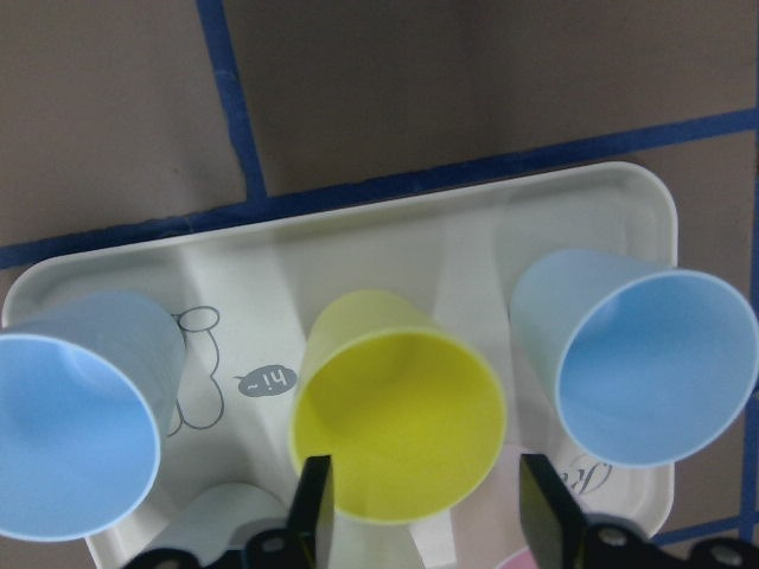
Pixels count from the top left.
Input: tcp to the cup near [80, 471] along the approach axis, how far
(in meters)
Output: Still 0.043 m.
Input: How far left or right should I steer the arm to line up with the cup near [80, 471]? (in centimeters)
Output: Estimate: 12.6 cm to the left.
